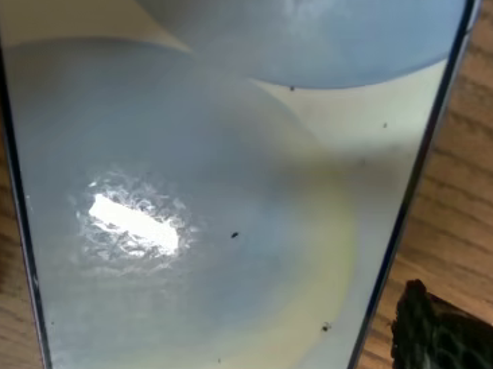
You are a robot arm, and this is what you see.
Q: to get to the phone at (x=226, y=61), which way does the gripper go and how far on each axis
Use cm.
A: Right: 0.6 cm, then up: 5.5 cm, then back: 0.1 cm
